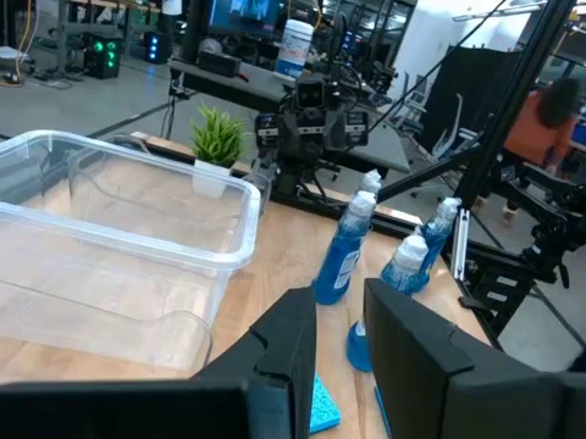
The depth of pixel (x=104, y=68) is 4792 mm.
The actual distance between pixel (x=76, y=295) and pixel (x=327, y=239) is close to 491 mm.
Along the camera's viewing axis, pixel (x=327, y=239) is 757 mm out.
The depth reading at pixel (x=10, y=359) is 345 mm.
